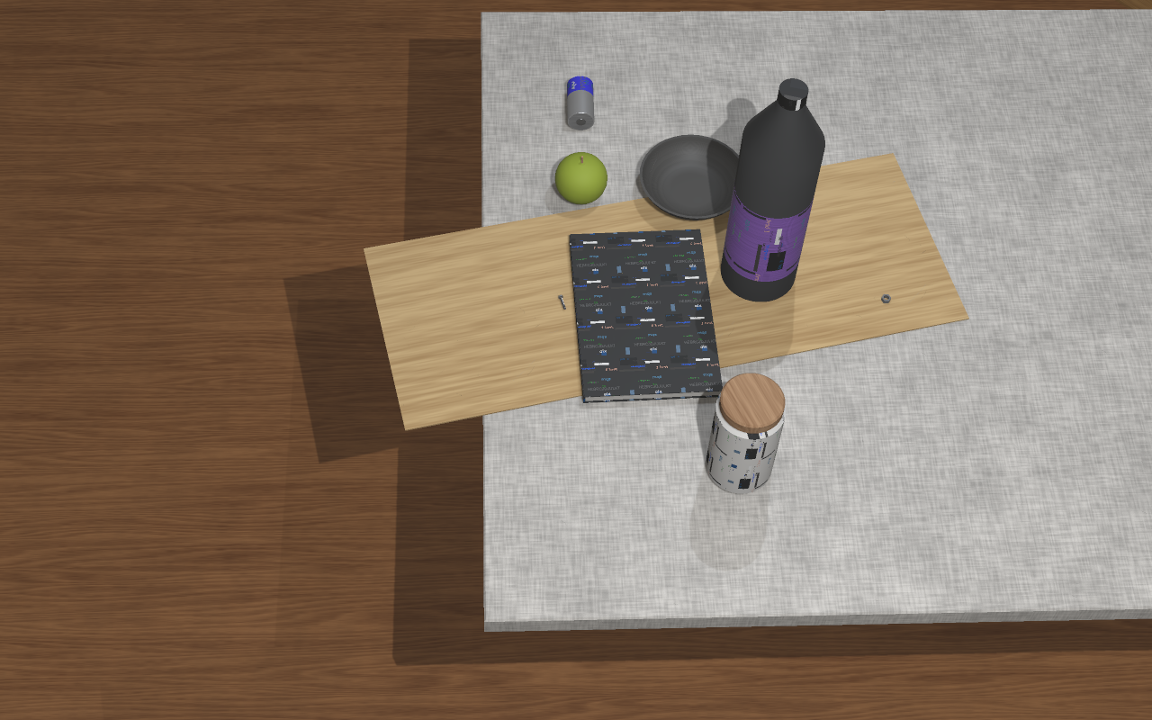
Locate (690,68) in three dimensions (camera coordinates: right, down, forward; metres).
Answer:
(0.146, -0.371, 2.167)

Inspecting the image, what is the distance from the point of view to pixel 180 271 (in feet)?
9.74

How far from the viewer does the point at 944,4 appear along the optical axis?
338.4 cm

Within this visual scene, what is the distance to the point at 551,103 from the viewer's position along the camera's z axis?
83.80 inches

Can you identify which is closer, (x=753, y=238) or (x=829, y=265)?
(x=753, y=238)

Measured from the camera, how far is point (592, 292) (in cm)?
195.0

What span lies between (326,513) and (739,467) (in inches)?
43.52

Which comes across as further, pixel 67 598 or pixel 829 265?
pixel 67 598

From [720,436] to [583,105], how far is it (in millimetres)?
531

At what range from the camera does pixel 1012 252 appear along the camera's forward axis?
6.622 ft

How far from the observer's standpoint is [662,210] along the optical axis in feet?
6.57

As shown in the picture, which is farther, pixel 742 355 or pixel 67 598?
pixel 67 598

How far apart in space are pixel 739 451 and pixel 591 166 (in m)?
0.43

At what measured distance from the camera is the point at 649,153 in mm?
2045

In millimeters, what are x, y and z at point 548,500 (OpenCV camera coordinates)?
(-29, 150, 1815)

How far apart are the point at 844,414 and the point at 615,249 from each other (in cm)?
33.0

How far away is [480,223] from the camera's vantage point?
3.05 meters
